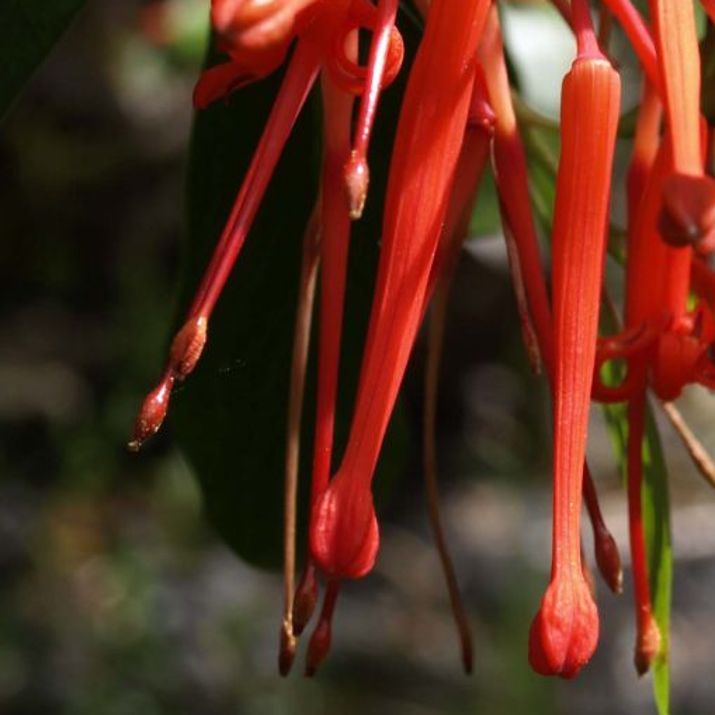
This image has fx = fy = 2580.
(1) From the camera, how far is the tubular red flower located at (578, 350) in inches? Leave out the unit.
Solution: 6
